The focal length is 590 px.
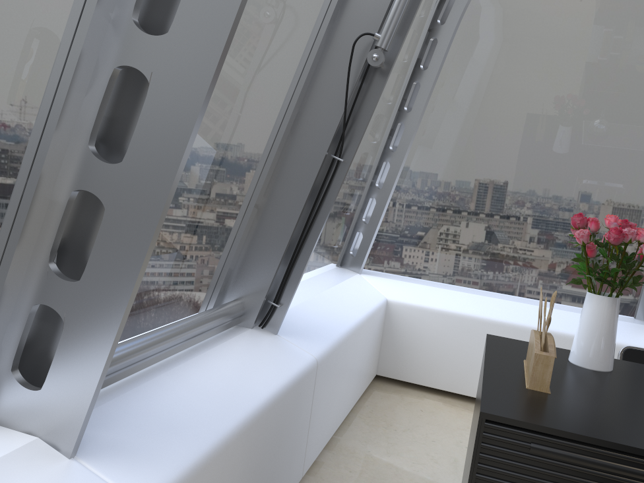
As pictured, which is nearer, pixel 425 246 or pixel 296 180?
pixel 296 180

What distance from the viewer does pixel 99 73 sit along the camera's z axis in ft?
4.27

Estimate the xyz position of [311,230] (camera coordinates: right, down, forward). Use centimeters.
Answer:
(-5, -5, 261)

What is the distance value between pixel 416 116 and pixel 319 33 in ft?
6.01

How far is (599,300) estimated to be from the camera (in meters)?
2.22

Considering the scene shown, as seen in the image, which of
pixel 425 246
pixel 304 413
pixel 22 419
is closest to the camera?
pixel 22 419

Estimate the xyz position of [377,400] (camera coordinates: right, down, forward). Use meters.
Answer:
(0.38, 1.08, 3.97)

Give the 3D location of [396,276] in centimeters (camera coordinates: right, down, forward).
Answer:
(60, 28, 477)

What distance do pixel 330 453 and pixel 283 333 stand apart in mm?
820

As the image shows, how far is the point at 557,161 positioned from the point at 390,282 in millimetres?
1482

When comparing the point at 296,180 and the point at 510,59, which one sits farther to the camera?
the point at 510,59

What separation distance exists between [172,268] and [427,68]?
103 inches

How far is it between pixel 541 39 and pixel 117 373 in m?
3.39

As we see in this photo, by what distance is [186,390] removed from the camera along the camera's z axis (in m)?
1.91

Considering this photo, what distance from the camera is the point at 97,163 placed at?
1.32 m

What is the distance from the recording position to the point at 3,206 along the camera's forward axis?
1280 mm

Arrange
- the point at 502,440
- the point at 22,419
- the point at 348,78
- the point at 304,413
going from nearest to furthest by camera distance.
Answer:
the point at 22,419, the point at 502,440, the point at 348,78, the point at 304,413

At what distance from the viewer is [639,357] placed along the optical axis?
2714mm

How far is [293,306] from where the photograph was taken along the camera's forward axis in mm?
3188

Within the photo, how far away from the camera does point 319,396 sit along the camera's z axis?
9.14ft

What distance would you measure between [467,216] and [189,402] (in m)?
3.06

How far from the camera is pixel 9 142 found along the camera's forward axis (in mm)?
1217

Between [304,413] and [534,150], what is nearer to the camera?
[304,413]
